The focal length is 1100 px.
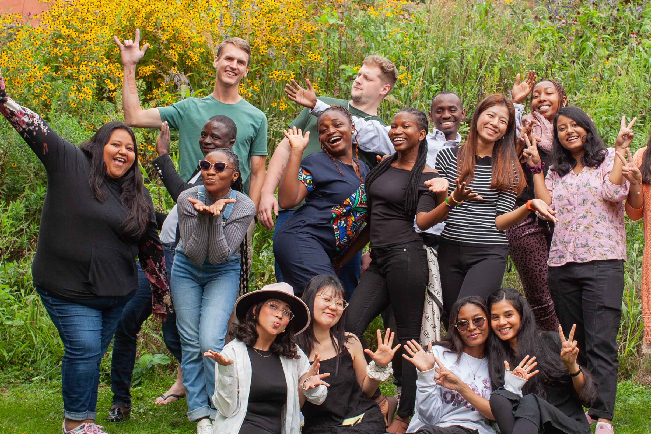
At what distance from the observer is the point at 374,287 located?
556 cm

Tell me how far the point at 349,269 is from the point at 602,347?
148 centimetres

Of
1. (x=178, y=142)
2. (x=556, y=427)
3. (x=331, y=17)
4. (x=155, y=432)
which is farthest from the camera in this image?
(x=331, y=17)

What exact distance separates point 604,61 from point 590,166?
13.4 feet

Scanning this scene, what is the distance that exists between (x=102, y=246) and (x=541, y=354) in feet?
6.98

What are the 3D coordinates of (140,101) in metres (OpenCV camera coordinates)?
(-1.52, -0.96, 9.15)

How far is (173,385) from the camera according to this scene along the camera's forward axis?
654 cm

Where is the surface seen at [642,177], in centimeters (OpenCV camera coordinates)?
(155, -19, 529)

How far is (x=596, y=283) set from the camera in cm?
532

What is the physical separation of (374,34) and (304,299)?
452cm

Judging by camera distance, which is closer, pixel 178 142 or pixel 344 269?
pixel 344 269

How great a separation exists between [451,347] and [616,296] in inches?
34.3

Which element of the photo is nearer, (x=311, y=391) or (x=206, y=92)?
(x=311, y=391)

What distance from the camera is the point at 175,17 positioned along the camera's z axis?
9.21 metres

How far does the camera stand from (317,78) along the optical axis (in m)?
9.20

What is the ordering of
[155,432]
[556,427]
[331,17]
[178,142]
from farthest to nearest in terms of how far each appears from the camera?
1. [331,17]
2. [178,142]
3. [155,432]
4. [556,427]

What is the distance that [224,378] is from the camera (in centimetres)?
498

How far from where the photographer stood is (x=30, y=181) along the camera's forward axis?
8277 millimetres

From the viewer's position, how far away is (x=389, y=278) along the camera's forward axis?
5.49 m

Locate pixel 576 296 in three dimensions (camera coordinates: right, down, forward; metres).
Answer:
(1.25, 0.40, 5.42)

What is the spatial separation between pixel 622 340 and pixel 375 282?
1.96 meters

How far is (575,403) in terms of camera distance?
5105 millimetres

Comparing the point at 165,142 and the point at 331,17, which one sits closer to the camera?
the point at 165,142
